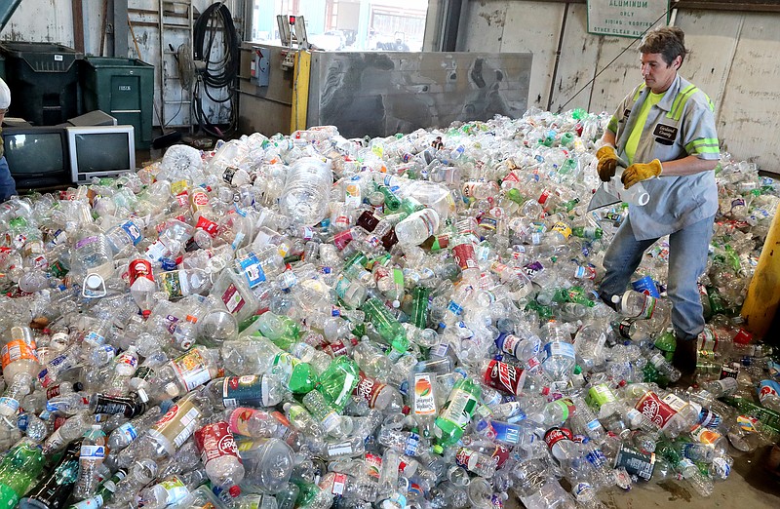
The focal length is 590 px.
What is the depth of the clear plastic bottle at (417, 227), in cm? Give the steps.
Endpoints: (398, 242), (438, 213)
Physical size ≈ 27.8 cm
Apparent size = √((438 − 398)² + (242 − 213)²) = 49 px
Depth = focal length × physical size ÷ apparent size = 590 × 27.8 ÷ 49 = 334.7 cm
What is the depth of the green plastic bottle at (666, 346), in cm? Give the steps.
Endpoints: (668, 327), (668, 361)
Physical size ≈ 18.8 cm
Apparent size = 361 − 327 = 34 px
Depth = focal length × physical size ÷ apparent size = 590 × 18.8 ÷ 34 = 326.2 cm
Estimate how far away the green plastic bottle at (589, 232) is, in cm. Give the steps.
Endpoints: (571, 231), (602, 234)
Physical size ≈ 20.9 cm
Apparent size = √((602 − 571)² + (234 − 231)²) = 31 px
Depth = focal length × physical size ÷ apparent size = 590 × 20.9 ÷ 31 = 397.8 cm
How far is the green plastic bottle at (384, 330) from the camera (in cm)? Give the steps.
Endpoints: (368, 298), (405, 353)
Physical size ≈ 30.0 cm
Apparent size = √((405 − 368)² + (353 − 298)²) = 66 px
Depth = focal length × physical size ÷ apparent size = 590 × 30.0 ÷ 66 = 268.2 cm
